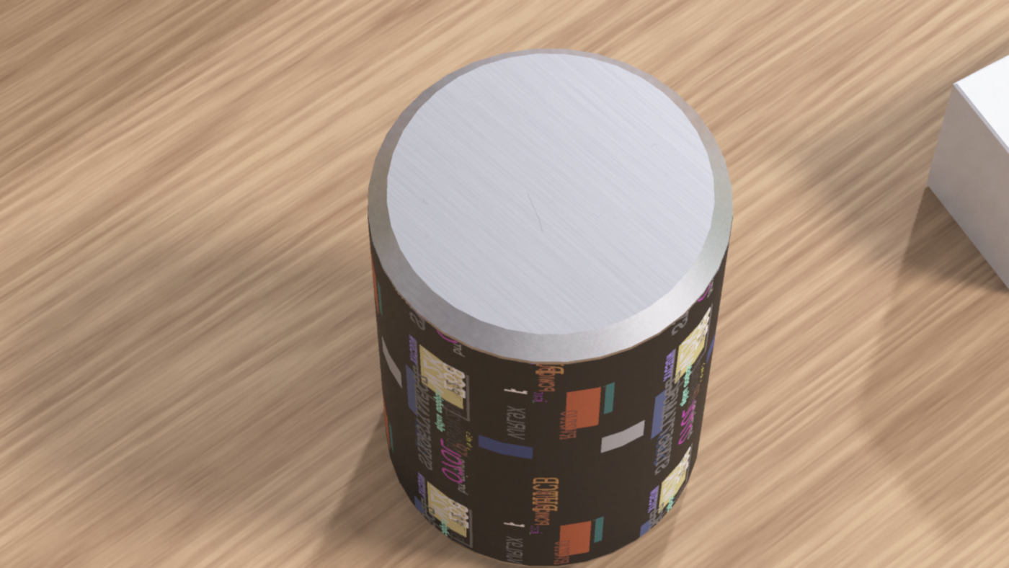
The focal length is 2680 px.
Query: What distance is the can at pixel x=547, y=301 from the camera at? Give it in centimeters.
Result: Approximately 52.5 cm
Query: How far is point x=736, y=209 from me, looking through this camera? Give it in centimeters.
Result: Approximately 66.4 cm
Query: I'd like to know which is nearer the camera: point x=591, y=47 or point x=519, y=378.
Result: Point x=519, y=378
